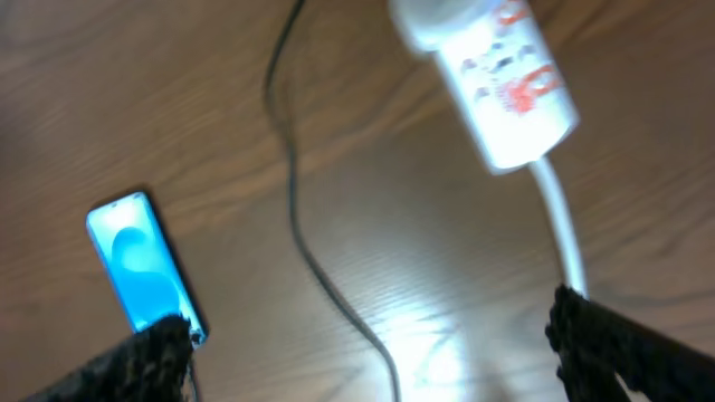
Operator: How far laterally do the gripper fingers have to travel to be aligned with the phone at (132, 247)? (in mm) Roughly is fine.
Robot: left by 215 millimetres
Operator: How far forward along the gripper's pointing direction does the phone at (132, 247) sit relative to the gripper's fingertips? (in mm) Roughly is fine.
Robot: about 223 millimetres
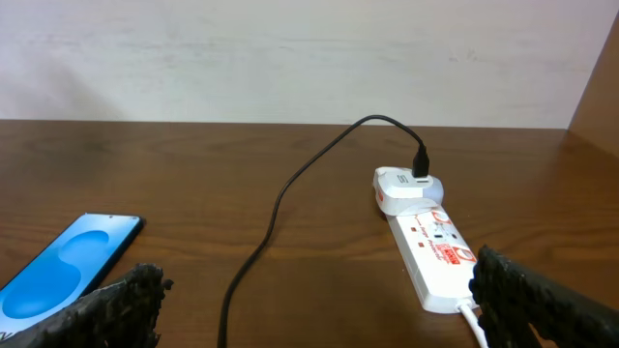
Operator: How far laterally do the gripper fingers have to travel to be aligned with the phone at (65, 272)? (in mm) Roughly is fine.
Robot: left by 223 millimetres
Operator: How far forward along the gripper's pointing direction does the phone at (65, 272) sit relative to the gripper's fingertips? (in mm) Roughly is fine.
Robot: about 148 millimetres
